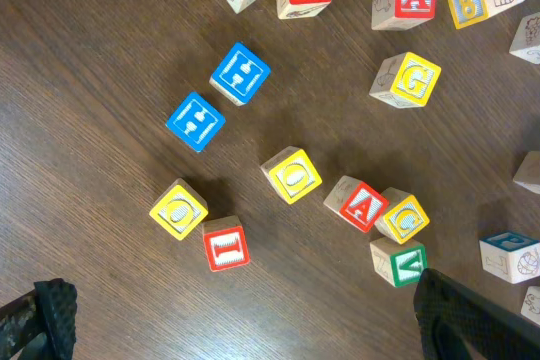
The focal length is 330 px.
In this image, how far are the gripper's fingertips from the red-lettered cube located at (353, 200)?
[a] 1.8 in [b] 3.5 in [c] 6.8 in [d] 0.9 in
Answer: [c] 6.8 in
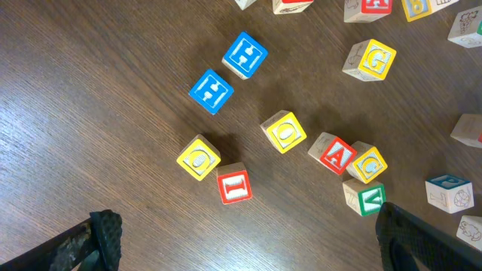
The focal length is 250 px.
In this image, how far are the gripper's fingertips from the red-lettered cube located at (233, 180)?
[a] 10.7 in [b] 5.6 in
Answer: [b] 5.6 in
